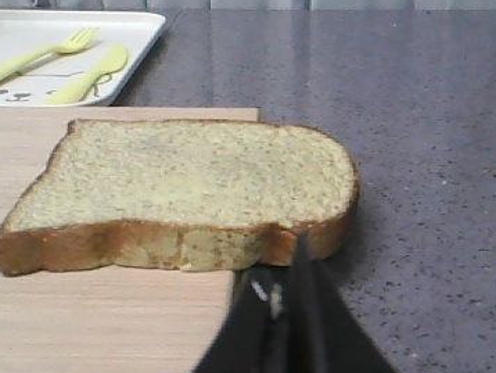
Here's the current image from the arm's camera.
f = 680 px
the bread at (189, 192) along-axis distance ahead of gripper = 16.9 cm.
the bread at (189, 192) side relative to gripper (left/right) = Left.
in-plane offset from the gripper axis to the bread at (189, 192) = 4.1 cm to the left and 5.7 cm down.
